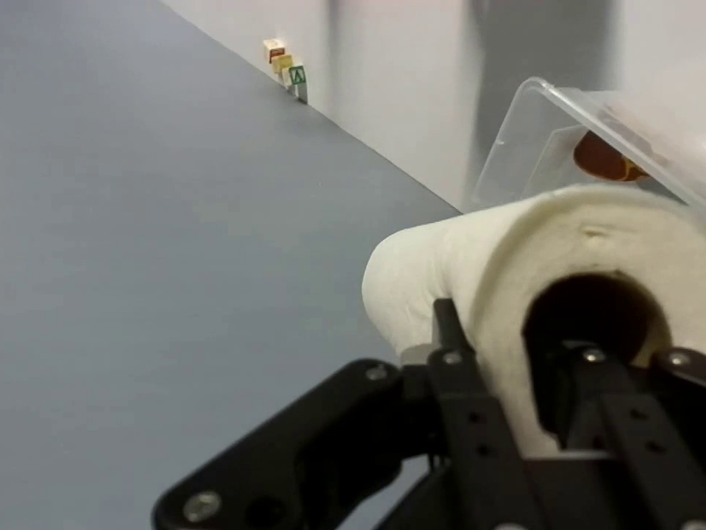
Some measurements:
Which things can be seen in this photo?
There is a white paper roll, a black gripper, a clear plastic container with a reddish-brown item in it, and some small lettered blocks.

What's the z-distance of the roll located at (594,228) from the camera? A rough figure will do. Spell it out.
Fourteen centimetres.

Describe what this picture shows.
A black robotic gripper holds a white paper roll above a grey surface, with a clear plastic container and some small lettered blocks near a white wall.

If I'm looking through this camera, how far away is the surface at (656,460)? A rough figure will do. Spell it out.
Eight centimetres.

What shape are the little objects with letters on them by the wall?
They look like small cubes.

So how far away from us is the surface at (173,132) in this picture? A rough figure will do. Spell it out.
Ninety centimetres.

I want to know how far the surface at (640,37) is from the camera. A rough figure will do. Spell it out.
Forty-six centimetres.

